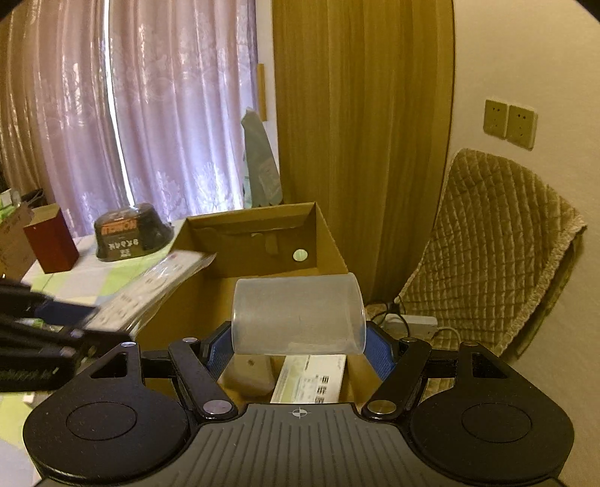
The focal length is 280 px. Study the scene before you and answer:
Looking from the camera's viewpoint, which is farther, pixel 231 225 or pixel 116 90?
pixel 116 90

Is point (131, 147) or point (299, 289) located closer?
point (299, 289)

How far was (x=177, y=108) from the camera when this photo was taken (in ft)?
3.982

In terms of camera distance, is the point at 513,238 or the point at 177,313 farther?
the point at 513,238

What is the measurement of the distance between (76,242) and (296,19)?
0.822 m

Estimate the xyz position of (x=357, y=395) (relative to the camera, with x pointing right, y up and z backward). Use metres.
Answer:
(0.062, -0.144, -0.269)

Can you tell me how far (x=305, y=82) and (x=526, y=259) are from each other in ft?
2.015

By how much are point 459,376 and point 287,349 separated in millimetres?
81

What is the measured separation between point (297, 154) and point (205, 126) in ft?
2.949

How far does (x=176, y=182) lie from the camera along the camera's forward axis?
4.708 feet

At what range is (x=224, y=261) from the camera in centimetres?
46.9

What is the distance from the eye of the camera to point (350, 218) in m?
0.794

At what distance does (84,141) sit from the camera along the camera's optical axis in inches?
44.68

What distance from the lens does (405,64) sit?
0.553m

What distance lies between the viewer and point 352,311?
0.131 m

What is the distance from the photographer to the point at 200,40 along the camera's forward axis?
3.323ft

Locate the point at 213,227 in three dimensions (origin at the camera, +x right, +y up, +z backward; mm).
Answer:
(-136, 50, -430)

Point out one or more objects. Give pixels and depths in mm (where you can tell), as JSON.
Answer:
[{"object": "translucent plastic cup", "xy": [298, 315], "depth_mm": 131}, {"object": "sleeved remote", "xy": [150, 289], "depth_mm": 180}, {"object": "red box", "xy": [51, 242]}]
